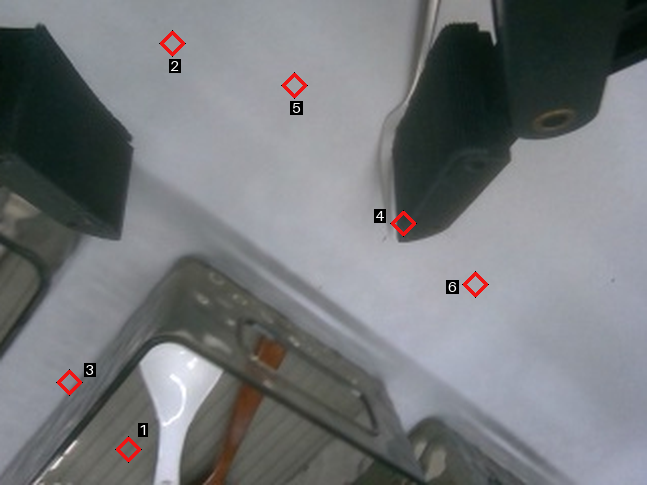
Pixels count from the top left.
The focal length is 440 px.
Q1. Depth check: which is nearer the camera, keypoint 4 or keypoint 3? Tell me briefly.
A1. From the camera's viewpoint, the closer of keypoint 4 and keypoint 3 is keypoint 4.

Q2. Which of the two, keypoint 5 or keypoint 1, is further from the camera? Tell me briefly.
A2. Checking keypoint 5 against keypoint 1, the farther from the camera turns out to be keypoint 1.

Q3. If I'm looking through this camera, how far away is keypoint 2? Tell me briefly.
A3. The camera is separated from keypoint 2 by 18.6 cm.

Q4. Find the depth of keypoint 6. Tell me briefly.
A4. Keypoint 6 sits 25.8 cm from the camera.

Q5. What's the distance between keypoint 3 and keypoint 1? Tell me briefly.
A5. A straight line from keypoint 3 to keypoint 1 would be 5.7 cm long.

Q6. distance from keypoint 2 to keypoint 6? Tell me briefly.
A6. A string stretched from keypoint 2 to keypoint 6 would measure 20.2 cm.

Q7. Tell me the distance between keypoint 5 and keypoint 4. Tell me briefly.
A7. Going straight from keypoint 5 to keypoint 4 covers 13.0 cm.

